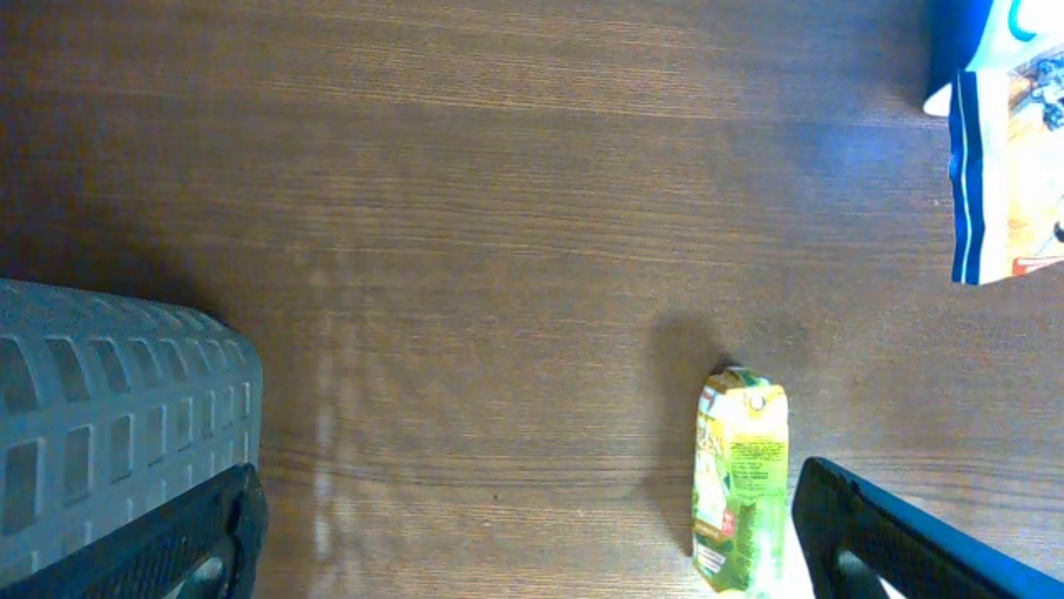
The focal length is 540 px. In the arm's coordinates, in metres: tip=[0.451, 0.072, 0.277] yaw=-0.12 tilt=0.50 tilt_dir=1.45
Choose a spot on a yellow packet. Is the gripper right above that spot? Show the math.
Yellow packet: pixel (740, 448)
Going straight down, the gripper lands at: (531, 366)
Offset right in the picture ≈ 0.127 m
Offset up in the picture ≈ -0.044 m
Picture right, in the arm's axes = (cos(yaw), sin(yaw)) = (cos(-0.12), sin(-0.12)) = (0.993, -0.120)
Picture up, in the arm's axes = (-sin(yaw), cos(yaw)) = (0.120, 0.993)
Move = offset right · picture right + offset up · picture up = 0.127 · (0.993, -0.120) + (-0.044) · (0.120, 0.993) = (0.121, -0.059) m
Target = tip + move = (0.451, 0.072) + (0.121, -0.059) = (0.572, 0.013) m
Length of the move = √(0.121² + (-0.059)²) = 0.135 m
Lined up (within 0.02 m)? 0.135 ≥ 0.02, so no
